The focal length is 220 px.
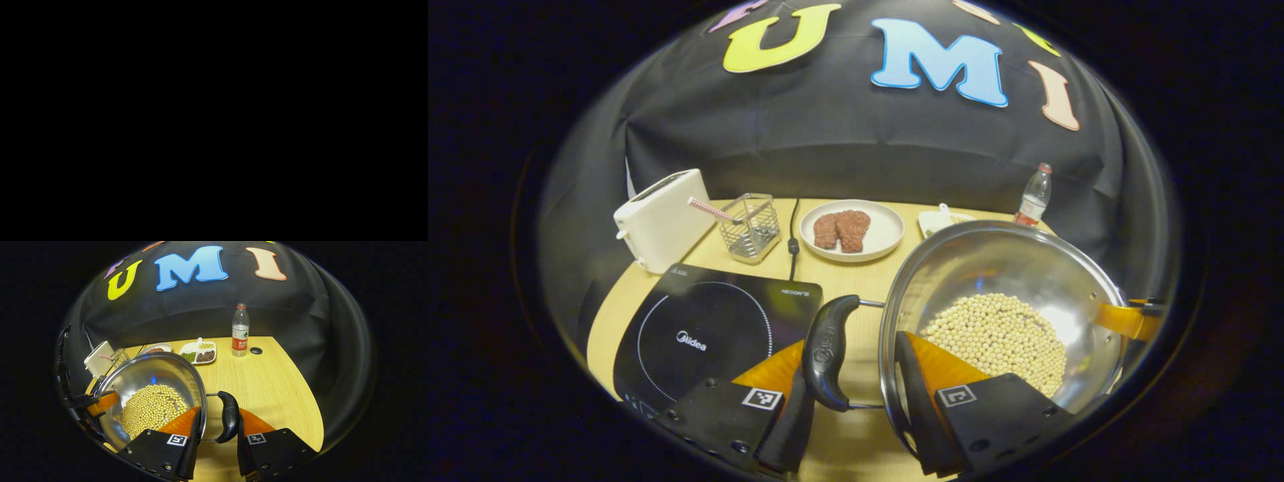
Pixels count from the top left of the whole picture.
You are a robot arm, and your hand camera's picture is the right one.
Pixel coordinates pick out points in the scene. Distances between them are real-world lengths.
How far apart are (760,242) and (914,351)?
358 mm

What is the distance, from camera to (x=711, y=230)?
47.5 cm

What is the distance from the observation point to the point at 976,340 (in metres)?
0.162

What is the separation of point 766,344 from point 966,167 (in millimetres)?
609

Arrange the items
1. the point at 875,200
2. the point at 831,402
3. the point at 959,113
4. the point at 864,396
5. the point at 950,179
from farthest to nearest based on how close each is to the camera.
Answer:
the point at 875,200 > the point at 950,179 > the point at 959,113 > the point at 864,396 > the point at 831,402

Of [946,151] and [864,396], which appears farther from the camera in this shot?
[946,151]

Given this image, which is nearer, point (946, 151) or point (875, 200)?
point (946, 151)

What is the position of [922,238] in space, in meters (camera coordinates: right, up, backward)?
(0.141, 0.012, -0.446)

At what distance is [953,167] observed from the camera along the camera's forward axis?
1.627 ft

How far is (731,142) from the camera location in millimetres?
467

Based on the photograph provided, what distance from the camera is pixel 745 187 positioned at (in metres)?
0.574

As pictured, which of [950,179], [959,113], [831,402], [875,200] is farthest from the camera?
[875,200]

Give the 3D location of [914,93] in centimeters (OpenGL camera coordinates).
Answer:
(13.8, 41.1, -37.8)

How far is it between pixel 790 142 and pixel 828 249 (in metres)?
0.336

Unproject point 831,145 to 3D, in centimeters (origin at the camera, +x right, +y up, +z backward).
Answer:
(-6.3, 28.0, -49.0)

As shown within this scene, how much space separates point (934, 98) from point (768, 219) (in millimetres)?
511

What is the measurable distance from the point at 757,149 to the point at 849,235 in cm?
38.3

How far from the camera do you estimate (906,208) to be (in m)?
0.560

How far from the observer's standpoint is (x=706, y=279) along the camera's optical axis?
27.0 centimetres

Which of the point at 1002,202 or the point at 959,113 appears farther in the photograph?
the point at 1002,202

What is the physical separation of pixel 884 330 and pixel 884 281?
0.781ft

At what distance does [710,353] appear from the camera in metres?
0.170

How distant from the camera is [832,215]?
19.56 inches
